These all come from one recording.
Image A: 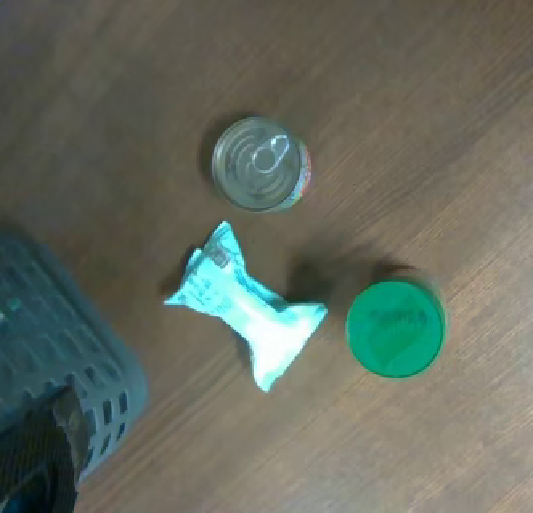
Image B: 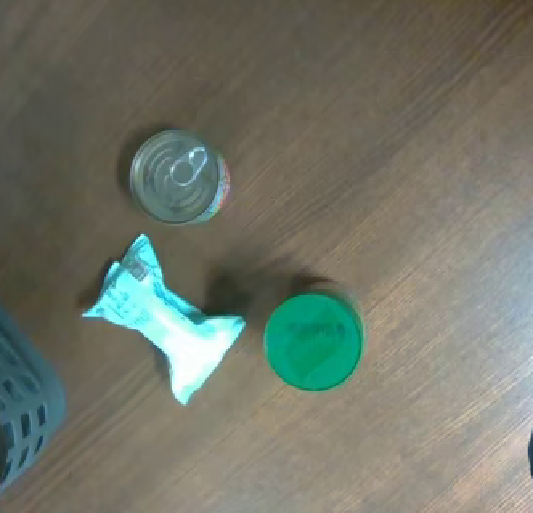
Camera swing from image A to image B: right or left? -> right
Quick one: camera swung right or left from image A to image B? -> right
